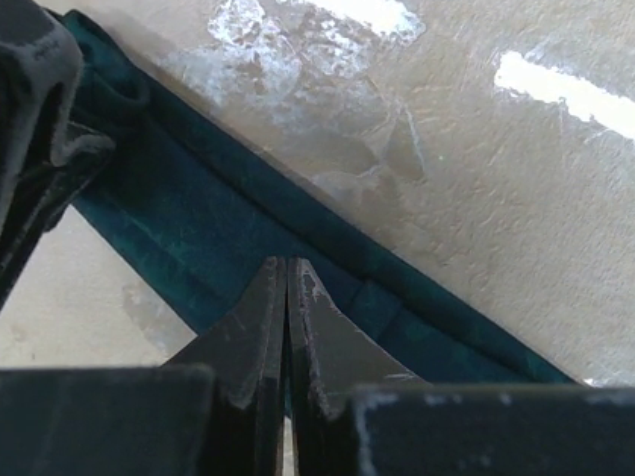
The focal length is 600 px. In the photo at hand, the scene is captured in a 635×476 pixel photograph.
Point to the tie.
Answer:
(205, 228)

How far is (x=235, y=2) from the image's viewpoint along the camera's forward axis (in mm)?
191

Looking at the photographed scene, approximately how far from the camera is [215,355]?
8.6 centimetres

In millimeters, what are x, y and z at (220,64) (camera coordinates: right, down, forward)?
(-33, -58, 196)

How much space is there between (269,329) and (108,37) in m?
0.15

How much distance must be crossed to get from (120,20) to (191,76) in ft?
0.12

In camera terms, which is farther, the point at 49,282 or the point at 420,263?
the point at 49,282

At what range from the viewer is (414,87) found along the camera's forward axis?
0.585ft

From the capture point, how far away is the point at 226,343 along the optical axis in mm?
91

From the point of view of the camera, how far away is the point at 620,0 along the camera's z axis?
0.520 ft

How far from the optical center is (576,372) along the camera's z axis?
6.99 inches

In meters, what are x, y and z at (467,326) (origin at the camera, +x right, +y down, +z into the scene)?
(0.044, 0.026, 0.181)

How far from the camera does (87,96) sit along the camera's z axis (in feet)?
0.54

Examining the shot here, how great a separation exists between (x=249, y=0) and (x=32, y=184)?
95mm

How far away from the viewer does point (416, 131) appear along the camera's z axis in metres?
0.18

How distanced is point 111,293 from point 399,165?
118mm

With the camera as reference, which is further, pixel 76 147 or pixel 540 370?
pixel 540 370

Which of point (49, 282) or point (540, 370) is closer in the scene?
point (540, 370)
